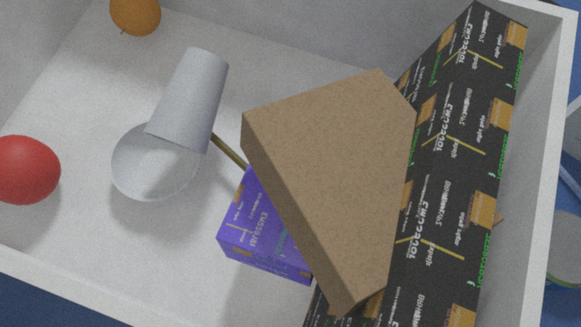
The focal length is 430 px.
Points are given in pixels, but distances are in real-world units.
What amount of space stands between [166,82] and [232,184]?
6.85 inches

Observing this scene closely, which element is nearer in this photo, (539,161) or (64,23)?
(539,161)

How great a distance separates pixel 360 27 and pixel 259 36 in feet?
0.50

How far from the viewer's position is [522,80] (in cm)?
46.0

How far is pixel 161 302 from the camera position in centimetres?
46.0

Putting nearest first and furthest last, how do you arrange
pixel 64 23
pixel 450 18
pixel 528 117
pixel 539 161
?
pixel 539 161, pixel 528 117, pixel 450 18, pixel 64 23

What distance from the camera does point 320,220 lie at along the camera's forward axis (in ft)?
1.03

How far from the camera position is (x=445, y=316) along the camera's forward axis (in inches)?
10.70

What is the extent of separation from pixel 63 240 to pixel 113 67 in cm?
23.8

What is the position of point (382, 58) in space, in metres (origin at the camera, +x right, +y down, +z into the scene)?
(0.119, -0.135, 0.550)

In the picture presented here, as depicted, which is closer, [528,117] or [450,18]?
[528,117]

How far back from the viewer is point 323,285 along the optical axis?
32.9cm

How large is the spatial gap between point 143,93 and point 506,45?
42.7 centimetres

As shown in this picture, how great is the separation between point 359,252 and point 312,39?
34.7 centimetres

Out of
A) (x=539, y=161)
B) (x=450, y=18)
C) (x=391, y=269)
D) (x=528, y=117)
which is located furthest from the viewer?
(x=450, y=18)

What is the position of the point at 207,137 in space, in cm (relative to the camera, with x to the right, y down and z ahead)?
(-8.9, -2.7, 45.7)

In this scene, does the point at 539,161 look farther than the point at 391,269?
Yes

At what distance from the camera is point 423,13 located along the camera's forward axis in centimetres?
46.2

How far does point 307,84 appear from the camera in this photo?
57.1cm

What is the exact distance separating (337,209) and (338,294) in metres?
0.06

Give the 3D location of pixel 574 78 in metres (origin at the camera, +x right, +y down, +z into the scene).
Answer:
(0.390, -0.116, 0.586)

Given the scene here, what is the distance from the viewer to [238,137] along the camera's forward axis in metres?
0.54

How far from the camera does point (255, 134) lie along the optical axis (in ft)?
1.14
